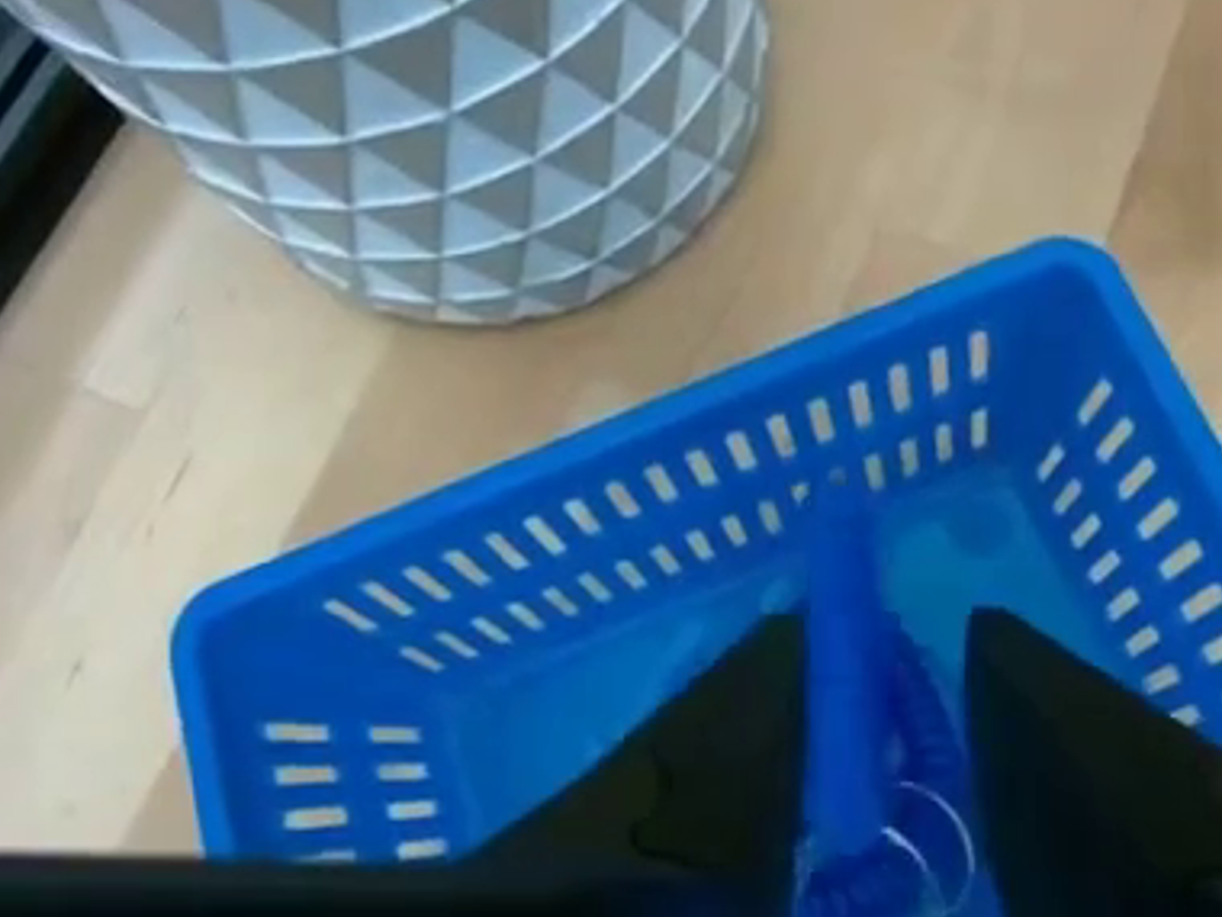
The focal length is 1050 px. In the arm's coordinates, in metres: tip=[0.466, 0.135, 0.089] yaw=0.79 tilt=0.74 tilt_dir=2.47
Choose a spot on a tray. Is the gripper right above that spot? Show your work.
Tray: pixel (535, 567)
Where the gripper would land: (874, 768)
Error right in the picture ≈ -0.056 m
Error up in the picture ≈ 0.029 m
Picture right, in the arm's axes = (cos(yaw), sin(yaw)) = (cos(0.79), sin(0.79)) = (0.704, 0.710)
Picture up, in the arm's axes = (-sin(yaw), cos(yaw)) = (-0.710, 0.704)
Move = error right × picture right + error up × picture up = -0.056 × (0.704, 0.710) + 0.029 × (-0.710, 0.704) = (-0.060, -0.019) m
Goal = tip + move = (0.466, 0.135) + (-0.060, -0.019) = (0.406, 0.116) m
Length of the move = √((-0.060)² + (-0.019)²) = 0.063 m
Lined up (within 0.02 m)? 0.063 ≥ 0.02, so no
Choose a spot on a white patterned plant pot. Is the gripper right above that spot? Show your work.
White patterned plant pot: pixel (442, 72)
Where the gripper would land: (874, 768)
Error right in the picture ≈ -0.060 m
Error up in the picture ≈ 0.092 m
Picture right, in the arm's axes = (cos(yaw), sin(yaw)) = (cos(0.79), sin(0.79)) = (0.704, 0.710)
Picture up, in the arm's axes = (-sin(yaw), cos(yaw)) = (-0.710, 0.704)
Move = error right × picture right + error up × picture up = -0.060 × (0.704, 0.710) + 0.092 × (-0.710, 0.704) = (-0.108, 0.022) m
Goal = tip + move = (0.466, 0.135) + (-0.108, 0.022) = (0.358, 0.157) m
Length of the move = √((-0.108)² + 0.022²) = 0.110 m
Lined up (within 0.02 m)? 0.110 ≥ 0.02, so no
